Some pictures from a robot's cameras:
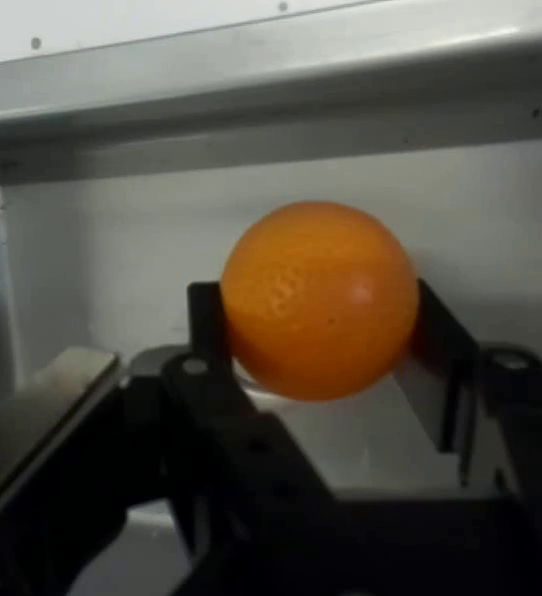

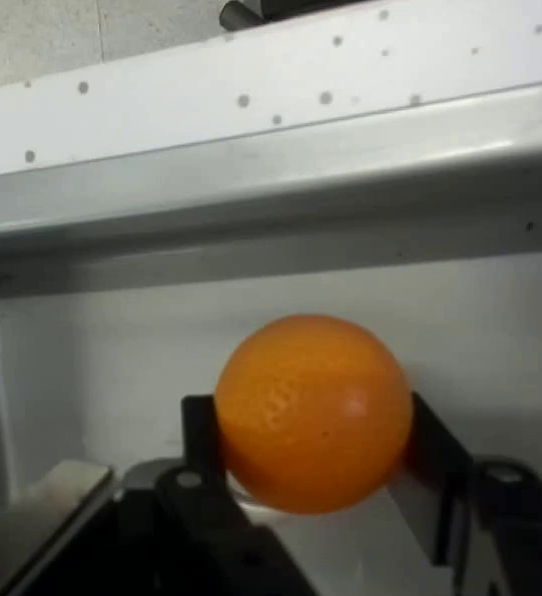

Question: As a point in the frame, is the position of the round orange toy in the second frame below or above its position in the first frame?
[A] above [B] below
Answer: B

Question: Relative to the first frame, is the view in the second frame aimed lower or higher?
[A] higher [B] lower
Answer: A

